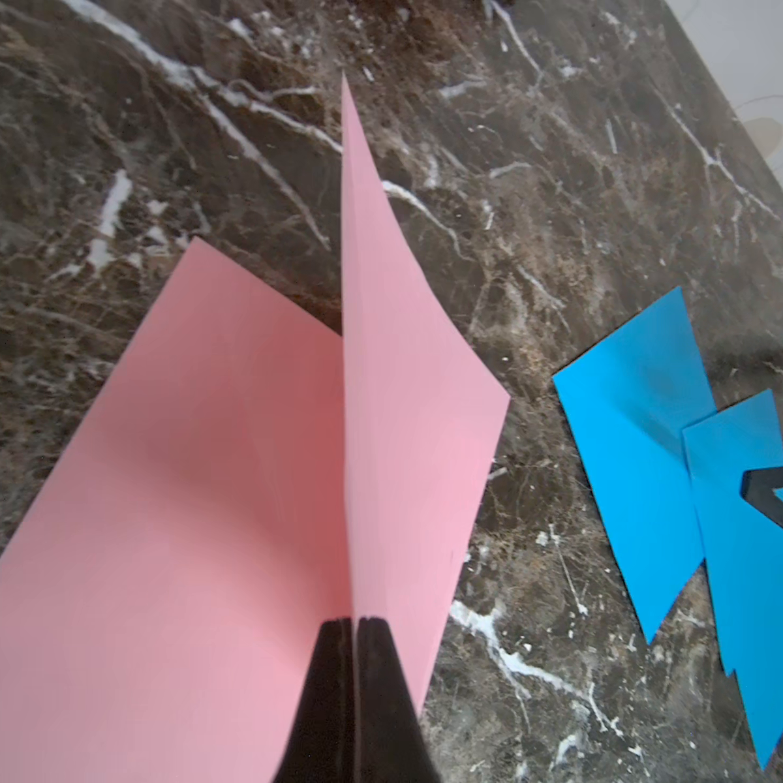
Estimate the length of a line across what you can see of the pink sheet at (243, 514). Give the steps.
Physical span ≈ 18.9 cm
Endpoints: (84, 418), (441, 634)
Apparent span = √((441 − 84)² + (634 − 418)²) = 417 px
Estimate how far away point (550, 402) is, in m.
0.283
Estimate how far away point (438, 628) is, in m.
0.225
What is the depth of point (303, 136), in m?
0.214
